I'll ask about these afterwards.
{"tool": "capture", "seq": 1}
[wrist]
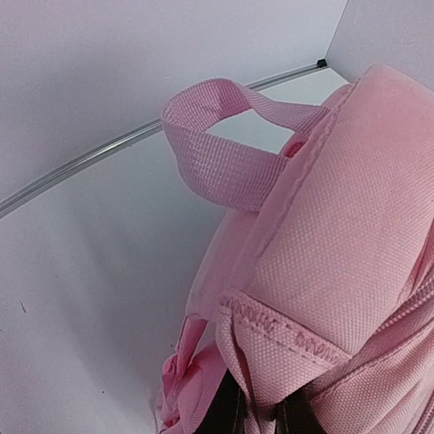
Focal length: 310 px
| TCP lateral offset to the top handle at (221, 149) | 16 millimeters to the left. |
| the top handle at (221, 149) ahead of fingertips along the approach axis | 48 millimeters. |
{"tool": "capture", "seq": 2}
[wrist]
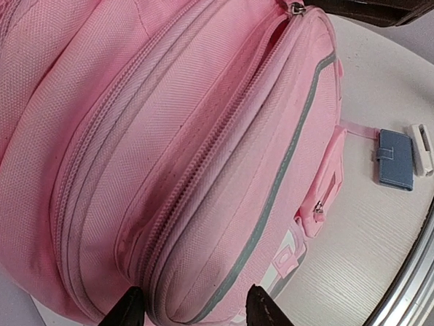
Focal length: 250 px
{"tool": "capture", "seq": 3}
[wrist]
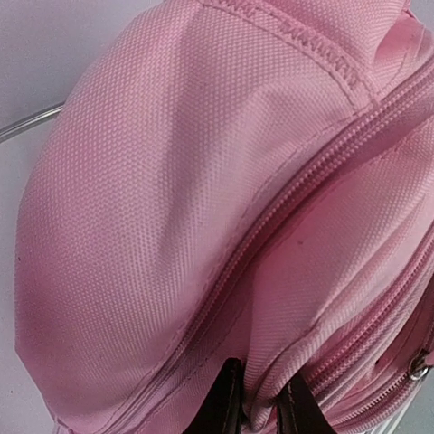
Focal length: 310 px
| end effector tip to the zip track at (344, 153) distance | 72 millimeters. |
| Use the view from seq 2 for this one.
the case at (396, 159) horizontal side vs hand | Right. |
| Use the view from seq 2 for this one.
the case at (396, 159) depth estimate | 343 millimeters. |
